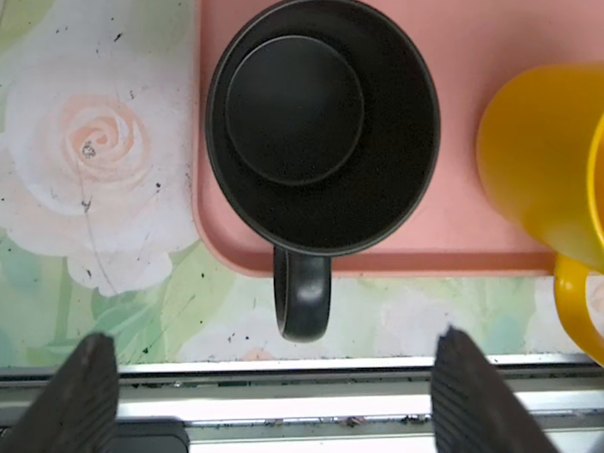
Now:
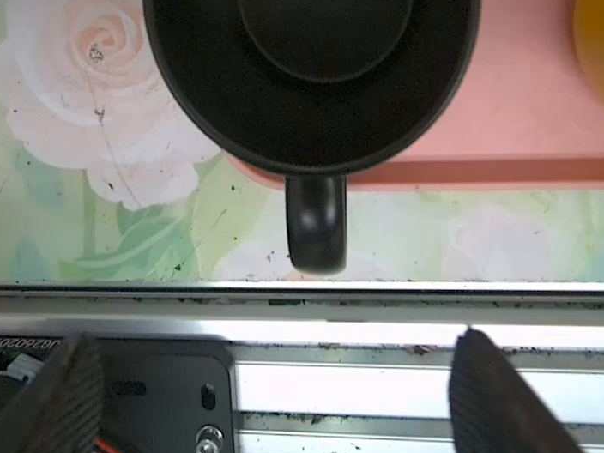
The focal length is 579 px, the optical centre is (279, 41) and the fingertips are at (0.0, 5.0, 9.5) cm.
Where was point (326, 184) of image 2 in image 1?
[315, 264]
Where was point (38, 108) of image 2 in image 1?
[26, 198]
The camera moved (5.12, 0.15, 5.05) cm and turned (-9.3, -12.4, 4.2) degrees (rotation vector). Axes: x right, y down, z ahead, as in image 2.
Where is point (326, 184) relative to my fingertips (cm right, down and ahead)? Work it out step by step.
Match in image 1: (315, 264)
Lens distortion: small
Corrected for the turn = (315, 264) rotated by (9.3, 12.4, -4.2) degrees = (453, 160)
Disparity in x = 453 - 326 = 127 px
Pixels from centre = 453 - 279 = 174 px
Depth = (focal length × move right - pixels from centre × move ahead) / disparity = (579 × 5.12 - 174 × 5.05) / 127 = (2964.48 - 878.7) / 127 = 2085.78 / 127 = 16.4 cm
Right of the camera ≈ 1.3 cm
Down from the camera ≈ 3.8 cm
From the fingertips = (right, down, depth) - fingertips = (1.3, 3.8, 16.4) - (0.0, 5.0, 9.5) = (1.3, -1.2, 6.9) cm
Between the fingers? no
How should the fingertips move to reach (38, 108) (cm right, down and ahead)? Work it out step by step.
Match in image 1: (26, 198)
Lens distortion: small
Corrected for the turn = (26, 198) rotated by (9.3, 12.4, -4.2) degrees = (177, 106)
Disparity in x = 177 - 38 = 139 px
Pixels from centre = 177 - 279 = -102 px
Depth = (focal length × move right - pixels from centre × move ahead) / disparity = (579 × 5.12 - (-102) × 5.05) / 139 = (2964.48 - (-515.1)) / 139 = 3479.58 / 139 = 25.0 cm
Right of the camera ≈ -10.4 cm
Down from the camera ≈ 2.7 cm
From the fingertips = (right, down, depth) - fingertips = (-10.4, 2.7, 25.0) - (0.0, 5.0, 9.5) = (-10.4, -2.3, 15.5) cm
Between the fingers? no
